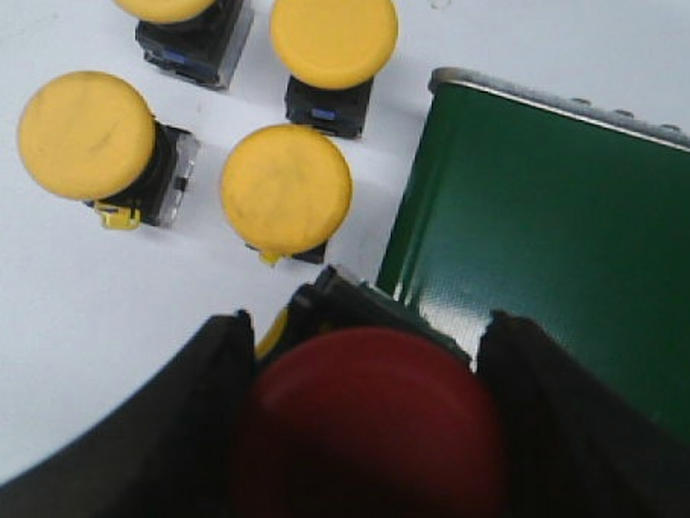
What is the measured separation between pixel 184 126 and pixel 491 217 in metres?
0.133

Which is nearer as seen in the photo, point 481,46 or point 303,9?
point 303,9

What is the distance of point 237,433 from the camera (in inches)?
4.28

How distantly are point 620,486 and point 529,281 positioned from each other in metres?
0.147

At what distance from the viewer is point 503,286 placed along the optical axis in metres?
0.219

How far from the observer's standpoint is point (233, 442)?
10.9 centimetres

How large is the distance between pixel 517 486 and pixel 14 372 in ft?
0.752

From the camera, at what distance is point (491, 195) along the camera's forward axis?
22.1cm

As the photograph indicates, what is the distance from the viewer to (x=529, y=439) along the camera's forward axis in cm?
10.2

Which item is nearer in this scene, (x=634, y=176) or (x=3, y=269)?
(x=634, y=176)

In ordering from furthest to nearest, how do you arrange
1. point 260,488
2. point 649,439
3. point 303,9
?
point 303,9, point 260,488, point 649,439

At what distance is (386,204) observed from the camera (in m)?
0.288

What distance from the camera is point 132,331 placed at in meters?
0.285

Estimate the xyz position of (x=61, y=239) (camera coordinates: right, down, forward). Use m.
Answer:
(-0.107, -0.008, 0.287)

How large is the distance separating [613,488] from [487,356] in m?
0.047

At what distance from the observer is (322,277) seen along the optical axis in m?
0.144

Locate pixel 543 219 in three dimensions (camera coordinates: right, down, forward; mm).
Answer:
(59, -12, 221)

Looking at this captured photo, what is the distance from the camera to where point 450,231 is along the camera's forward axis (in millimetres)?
220

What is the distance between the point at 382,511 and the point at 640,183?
0.154m

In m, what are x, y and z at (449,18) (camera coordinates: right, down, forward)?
(0.042, -0.096, 0.292)

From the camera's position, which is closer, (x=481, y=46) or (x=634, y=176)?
(x=634, y=176)

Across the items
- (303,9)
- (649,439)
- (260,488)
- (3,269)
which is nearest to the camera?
(649,439)

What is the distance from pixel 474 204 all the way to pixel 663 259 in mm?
58
